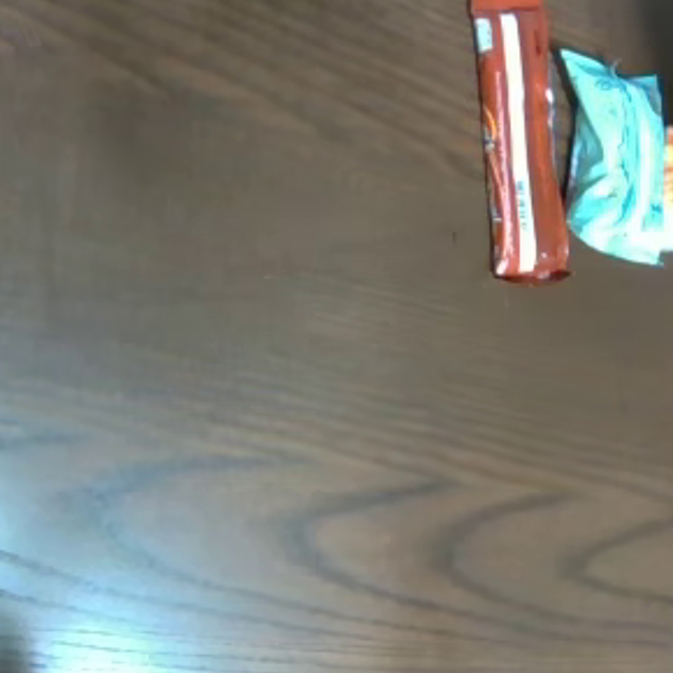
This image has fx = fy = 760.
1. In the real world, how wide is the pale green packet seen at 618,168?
5.6 cm
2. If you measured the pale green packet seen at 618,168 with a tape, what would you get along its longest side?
11.5 cm
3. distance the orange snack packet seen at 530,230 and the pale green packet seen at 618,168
6.7 cm
